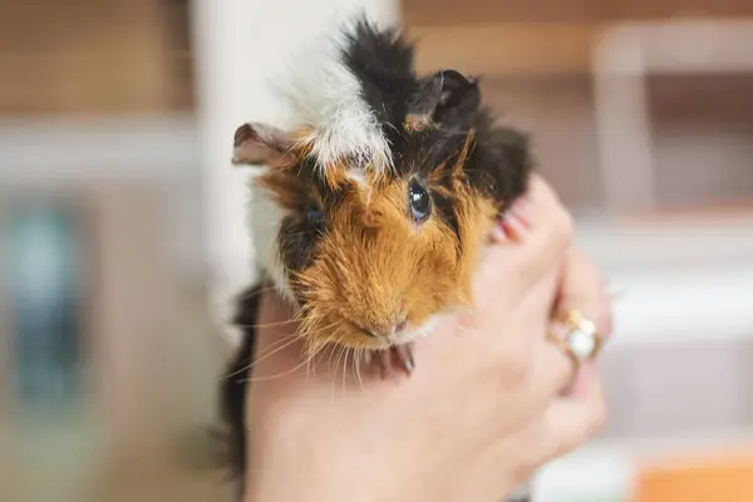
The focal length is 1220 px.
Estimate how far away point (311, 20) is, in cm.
48.6
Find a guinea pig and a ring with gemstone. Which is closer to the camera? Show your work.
Guinea pig: at (373, 203), depth ≈ 30.1 cm
Ring with gemstone: at (579, 338), depth ≈ 38.4 cm
Compare the depths: 30.1 < 38.4
Closer: guinea pig
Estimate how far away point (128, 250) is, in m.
0.538
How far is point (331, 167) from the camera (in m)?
0.304
